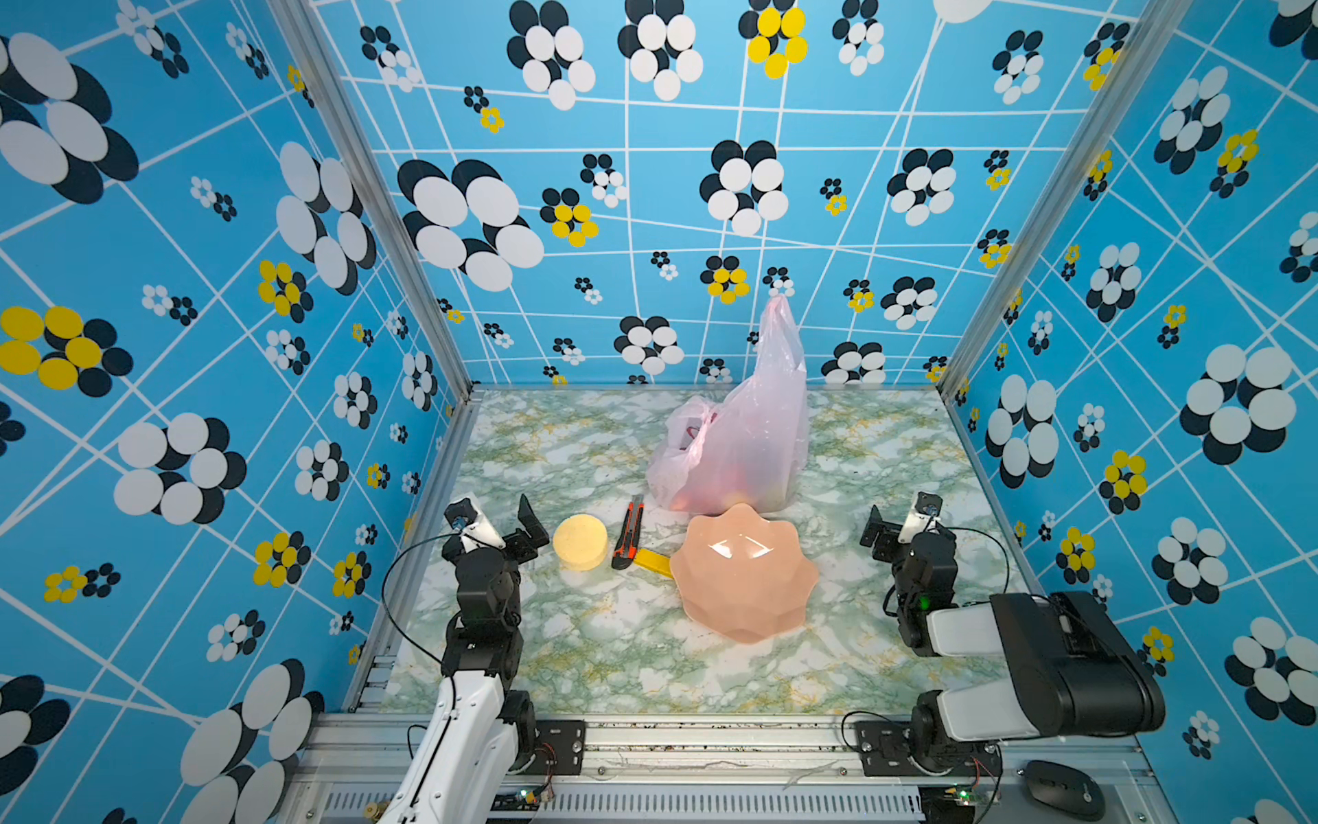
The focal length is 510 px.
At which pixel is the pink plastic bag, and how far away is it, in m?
(742, 448), 0.901 m
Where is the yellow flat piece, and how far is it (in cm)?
(649, 560), 93.8 cm
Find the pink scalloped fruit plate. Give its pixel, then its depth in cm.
(741, 574), 92.7 cm
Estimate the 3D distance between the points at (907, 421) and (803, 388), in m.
0.433
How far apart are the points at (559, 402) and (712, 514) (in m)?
0.481
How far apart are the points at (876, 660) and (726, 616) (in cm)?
25.5
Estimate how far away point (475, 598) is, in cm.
58.9
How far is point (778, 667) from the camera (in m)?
0.827
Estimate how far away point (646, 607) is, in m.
0.894
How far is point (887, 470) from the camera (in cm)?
108.0
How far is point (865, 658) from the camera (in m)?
0.837
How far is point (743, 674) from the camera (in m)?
0.824
